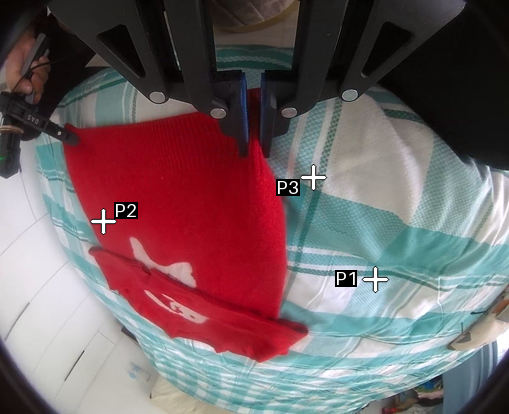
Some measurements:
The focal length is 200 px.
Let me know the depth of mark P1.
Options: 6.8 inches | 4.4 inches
6.8 inches
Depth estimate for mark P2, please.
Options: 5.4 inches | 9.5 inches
9.5 inches
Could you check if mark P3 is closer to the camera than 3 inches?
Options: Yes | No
No
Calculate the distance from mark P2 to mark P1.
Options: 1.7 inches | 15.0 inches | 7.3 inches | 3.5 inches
15.0 inches
